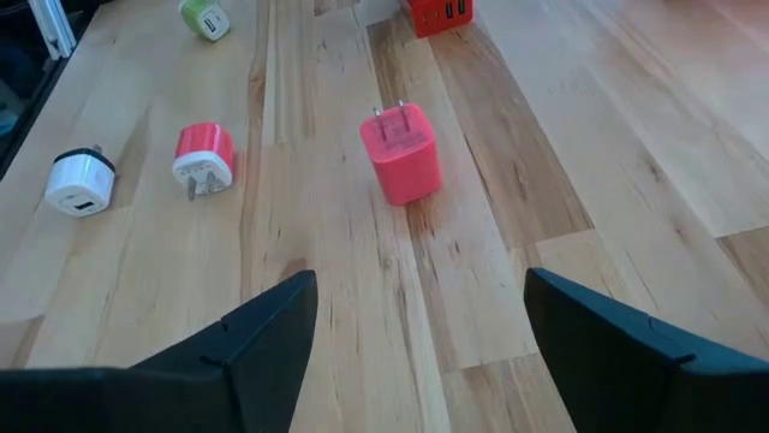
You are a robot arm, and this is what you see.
[request] Does a leftward nudge carry the white adapter at (81, 179) toward the centre or away from the centre of the image?
[reply] Away from the centre.
[request] A guess about which side of the white adapter at (81, 179) the red adapter at (397, 132) is on turned out correct. Which side was guessed, left or right?
[reply] Right.
